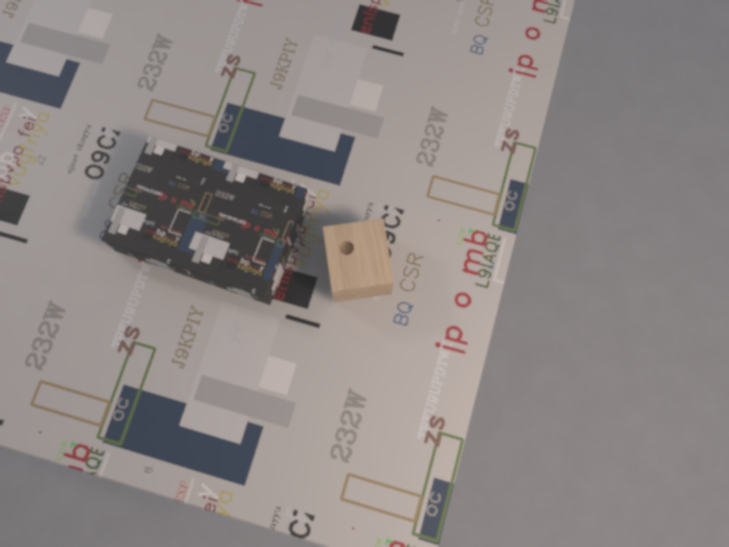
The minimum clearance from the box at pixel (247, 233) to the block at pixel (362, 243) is 3 cm.
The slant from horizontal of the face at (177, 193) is 0 degrees.
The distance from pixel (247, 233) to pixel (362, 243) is 13 cm.
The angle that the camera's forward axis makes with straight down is 14 degrees.
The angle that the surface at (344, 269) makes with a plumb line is 90 degrees.
